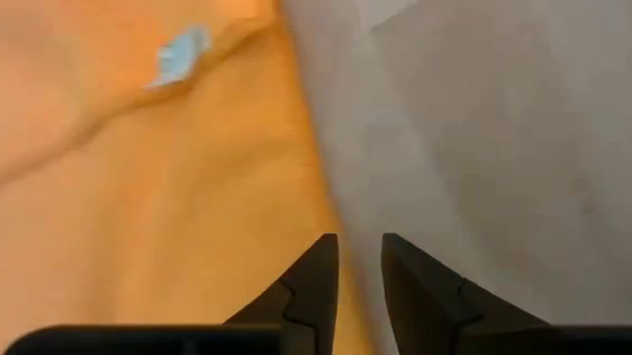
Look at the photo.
For this image, is the camera closer to the surface at x=145, y=172 or not, when compared with the surface at x=423, y=72? Yes or no?
Answer: no
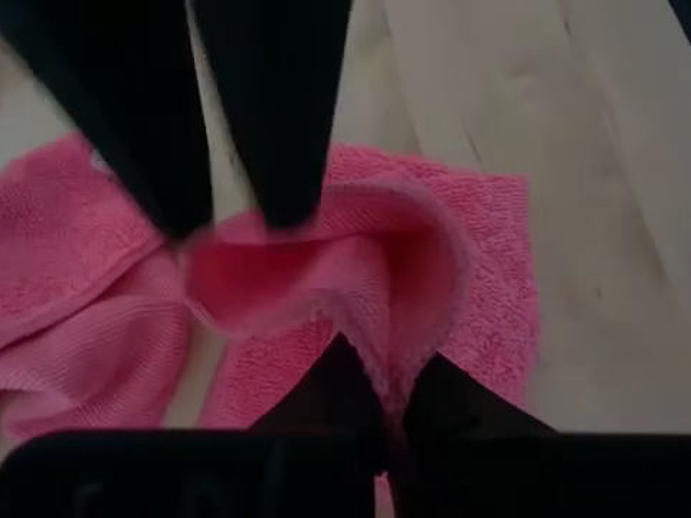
For this image, is the camera closer to the surface at x=684, y=420 or not, when compared with the surface at x=613, y=32? Yes or no?
Answer: yes
